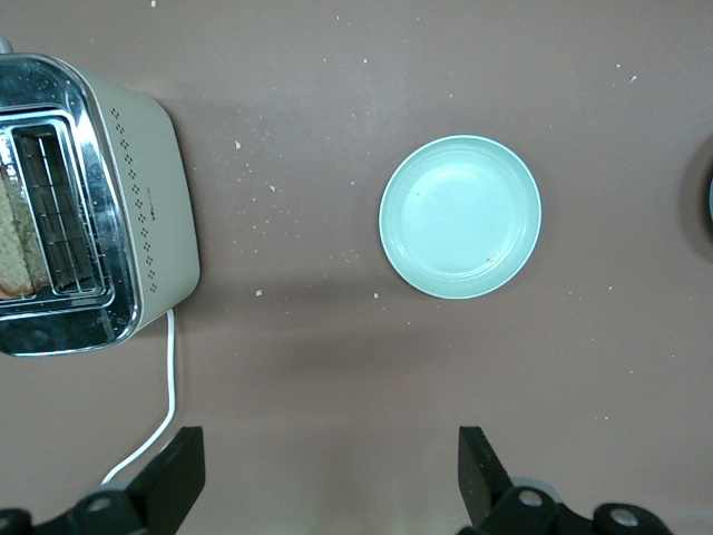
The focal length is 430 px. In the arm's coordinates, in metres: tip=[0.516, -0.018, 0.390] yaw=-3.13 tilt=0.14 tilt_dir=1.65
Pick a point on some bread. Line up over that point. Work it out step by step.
Bread: pixel (23, 273)
Going straight down, the gripper lands at: (348, 249)
Gap right in the image ≈ -0.266 m
Gap up in the image ≈ 0.021 m (measured parallel to the ground, though from here the point appears below the landing spot)
Image right, in the arm's axes = (cos(yaw), sin(yaw)) = (cos(-3.13), sin(-3.13)) = (-1.000, -0.012)
Image up, in the arm's axes = (-sin(yaw), cos(yaw)) = (0.012, -1.000)
Move = gap right · image right + gap up · image up = -0.266 · (-1.000, -0.012) + 0.021 · (0.012, -1.000) = (0.266, -0.018) m
New position = tip + move = (0.516, -0.018) + (0.266, -0.018) = (0.782, -0.036) m
Length of the move = √(0.266² + (-0.018)²) = 0.267 m
Lined up to begin with (within 0.02 m)? 0.267 ≥ 0.02, so no
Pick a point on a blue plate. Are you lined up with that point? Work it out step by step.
Blue plate: pixel (461, 208)
Going straight down, the gripper lands at: (348, 249)
Gap right in the image ≈ 0.141 m
Gap up in the image ≈ 0.049 m
Image right, in the arm's axes = (cos(yaw), sin(yaw)) = (cos(-3.13), sin(-3.13)) = (-1.000, -0.012)
Image up, in the arm's axes = (-sin(yaw), cos(yaw)) = (0.012, -1.000)
Move = gap right · image right + gap up · image up = 0.141 · (-1.000, -0.012) + 0.049 · (0.012, -1.000) = (-0.140, -0.051) m
New position = tip + move = (0.516, -0.018) + (-0.140, -0.051) = (0.376, -0.069) m
Length of the move = √((-0.140)² + (-0.051)²) = 0.149 m
Lined up (within 0.02 m)? 0.149 ≥ 0.02, so no
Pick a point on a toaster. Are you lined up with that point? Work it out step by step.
Toaster: pixel (100, 247)
Going straight down, the gripper lands at: (348, 249)
Gap right in the image ≈ -0.205 m
Gap up in the image ≈ 0.039 m
Image right, in the arm's axes = (cos(yaw), sin(yaw)) = (cos(-3.13), sin(-3.13)) = (-1.000, -0.012)
Image up, in the arm's axes = (-sin(yaw), cos(yaw)) = (0.012, -1.000)
Move = gap right · image right + gap up · image up = -0.205 · (-1.000, -0.012) + 0.039 · (0.012, -1.000) = (0.205, -0.037) m
New position = tip + move = (0.516, -0.018) + (0.205, -0.037) = (0.721, -0.055) m
Length of the move = √(0.205² + (-0.037)²) = 0.208 m
Lined up (within 0.02 m)? 0.208 ≥ 0.02, so no
